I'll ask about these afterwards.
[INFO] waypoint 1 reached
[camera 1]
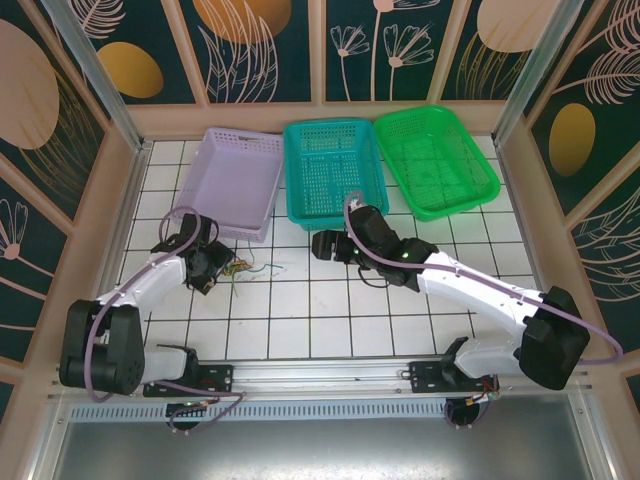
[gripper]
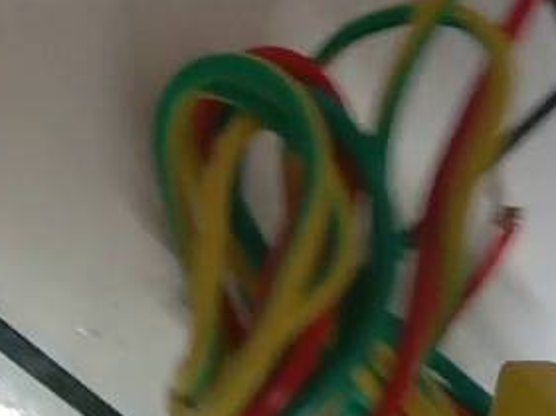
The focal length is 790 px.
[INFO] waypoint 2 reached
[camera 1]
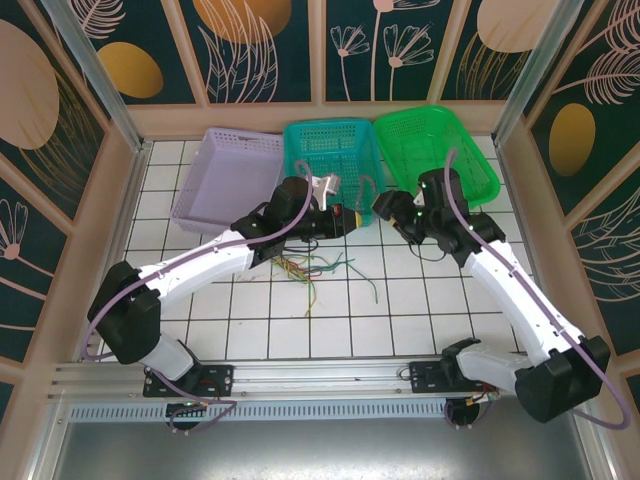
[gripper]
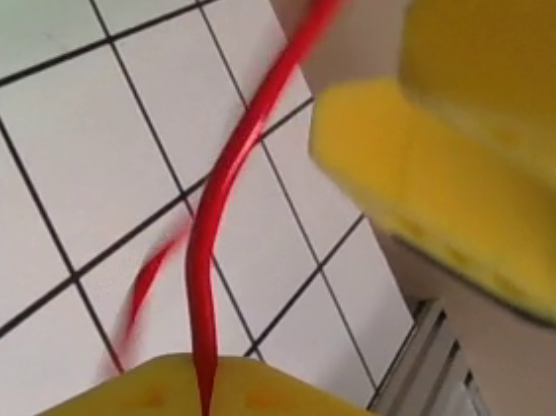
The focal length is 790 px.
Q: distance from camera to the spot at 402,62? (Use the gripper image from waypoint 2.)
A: 9.9 cm.
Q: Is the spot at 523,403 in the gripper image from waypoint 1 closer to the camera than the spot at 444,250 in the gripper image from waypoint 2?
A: Yes.
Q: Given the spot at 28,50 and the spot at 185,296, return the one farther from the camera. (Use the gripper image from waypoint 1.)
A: The spot at 185,296.
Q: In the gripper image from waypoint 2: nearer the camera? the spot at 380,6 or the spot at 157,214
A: The spot at 157,214.
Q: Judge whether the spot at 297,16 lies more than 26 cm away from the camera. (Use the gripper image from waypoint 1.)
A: No.
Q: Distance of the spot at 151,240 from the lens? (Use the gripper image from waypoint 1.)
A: 11.8 cm.
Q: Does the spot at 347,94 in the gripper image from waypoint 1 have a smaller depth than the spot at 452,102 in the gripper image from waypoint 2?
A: No.
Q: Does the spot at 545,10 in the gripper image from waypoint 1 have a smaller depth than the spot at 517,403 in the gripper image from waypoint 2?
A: Yes.
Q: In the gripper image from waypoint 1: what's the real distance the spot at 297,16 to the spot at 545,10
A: 4.5 cm.
